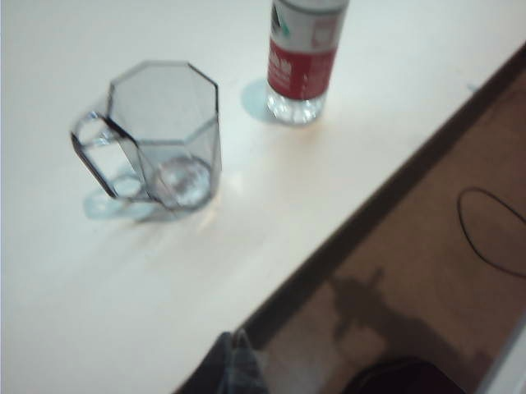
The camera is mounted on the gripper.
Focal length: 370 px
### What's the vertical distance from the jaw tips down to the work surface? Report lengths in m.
About 0.199 m.

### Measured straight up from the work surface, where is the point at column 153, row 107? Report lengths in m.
About 0.073 m.

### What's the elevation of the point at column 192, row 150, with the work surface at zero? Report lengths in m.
About 0.085 m.

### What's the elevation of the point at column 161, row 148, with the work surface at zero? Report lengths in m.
About 0.092 m.

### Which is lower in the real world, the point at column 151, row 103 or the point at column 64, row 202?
The point at column 64, row 202.

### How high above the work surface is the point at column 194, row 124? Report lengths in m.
About 0.051 m.

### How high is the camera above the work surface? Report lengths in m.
About 0.301 m.

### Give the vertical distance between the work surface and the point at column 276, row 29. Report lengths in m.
About 0.098 m.

